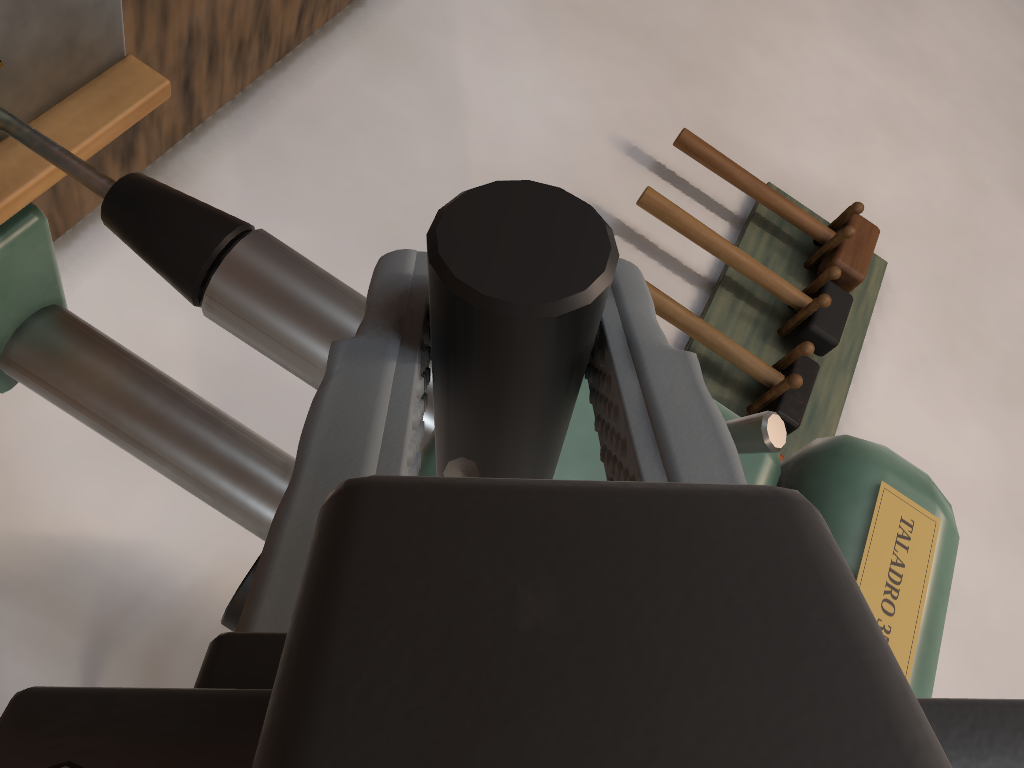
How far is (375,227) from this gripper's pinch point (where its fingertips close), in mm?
756

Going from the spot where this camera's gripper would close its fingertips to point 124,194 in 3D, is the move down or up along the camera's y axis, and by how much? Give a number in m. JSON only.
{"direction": "up", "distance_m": 0.050}

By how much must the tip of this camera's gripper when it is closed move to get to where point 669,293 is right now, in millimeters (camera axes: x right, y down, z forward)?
(192, -91, 828)

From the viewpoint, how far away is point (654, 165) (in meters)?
1.09

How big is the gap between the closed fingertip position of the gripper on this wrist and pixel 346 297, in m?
0.15

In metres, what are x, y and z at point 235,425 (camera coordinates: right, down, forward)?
(-0.156, 0.023, 0.464)

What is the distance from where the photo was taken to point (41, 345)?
443mm

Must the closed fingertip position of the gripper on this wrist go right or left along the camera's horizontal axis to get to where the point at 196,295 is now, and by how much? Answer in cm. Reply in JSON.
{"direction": "left", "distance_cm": 11.5}

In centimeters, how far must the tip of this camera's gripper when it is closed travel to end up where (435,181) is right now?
81.9

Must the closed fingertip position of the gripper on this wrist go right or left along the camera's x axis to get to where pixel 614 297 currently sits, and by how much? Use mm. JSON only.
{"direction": "right", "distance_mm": 19}

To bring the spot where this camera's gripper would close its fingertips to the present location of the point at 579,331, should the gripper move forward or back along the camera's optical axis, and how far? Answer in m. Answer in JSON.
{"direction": "back", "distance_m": 0.042}

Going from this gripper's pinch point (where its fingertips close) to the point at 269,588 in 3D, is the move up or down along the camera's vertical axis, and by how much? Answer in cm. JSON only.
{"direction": "down", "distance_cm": 4.0}

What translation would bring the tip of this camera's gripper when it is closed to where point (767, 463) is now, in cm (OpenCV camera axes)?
(9.4, 4.8, 13.2)

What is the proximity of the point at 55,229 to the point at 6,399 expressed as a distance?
154 millimetres

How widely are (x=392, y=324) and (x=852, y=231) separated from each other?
0.98 metres

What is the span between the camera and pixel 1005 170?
1385 millimetres

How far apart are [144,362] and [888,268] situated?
3.363 feet

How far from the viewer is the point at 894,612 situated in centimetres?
26.7

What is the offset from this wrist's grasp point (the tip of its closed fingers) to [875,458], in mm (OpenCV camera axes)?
(134, 46, 134)

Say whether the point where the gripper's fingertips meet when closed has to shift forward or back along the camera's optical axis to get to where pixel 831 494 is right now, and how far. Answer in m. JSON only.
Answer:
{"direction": "forward", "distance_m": 0.123}
